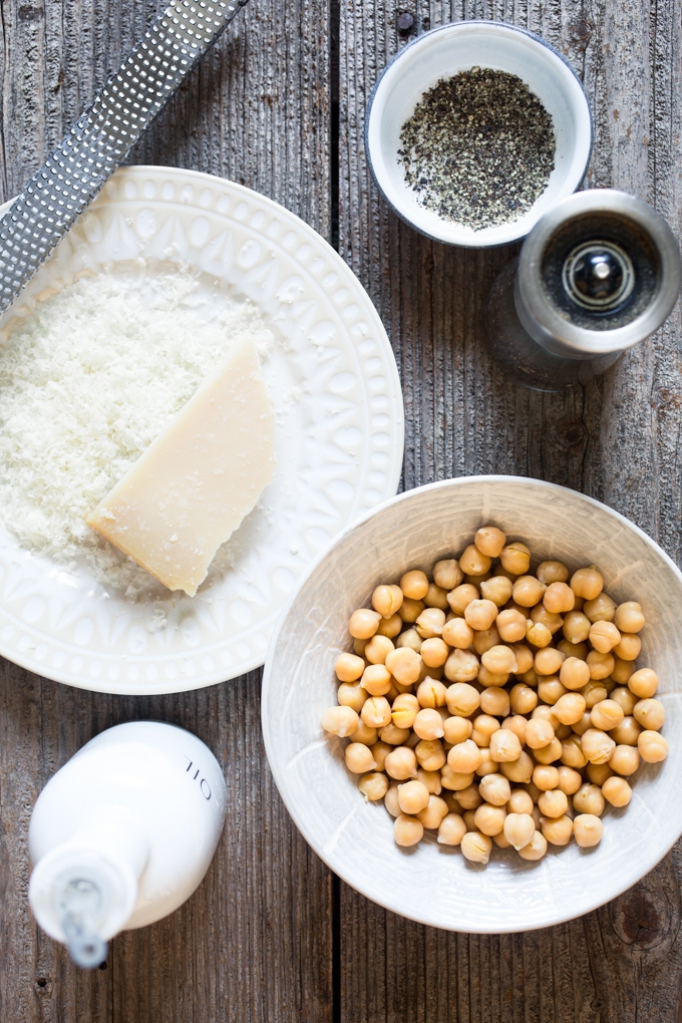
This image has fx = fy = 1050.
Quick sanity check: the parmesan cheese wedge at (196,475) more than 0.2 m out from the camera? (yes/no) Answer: yes
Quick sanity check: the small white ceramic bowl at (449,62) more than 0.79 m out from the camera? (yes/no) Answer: no
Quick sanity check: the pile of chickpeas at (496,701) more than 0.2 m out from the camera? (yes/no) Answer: yes
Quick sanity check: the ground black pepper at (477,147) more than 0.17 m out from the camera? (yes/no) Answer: yes
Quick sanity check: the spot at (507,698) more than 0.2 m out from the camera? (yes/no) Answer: yes
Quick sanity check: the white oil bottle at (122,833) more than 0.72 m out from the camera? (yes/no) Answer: no
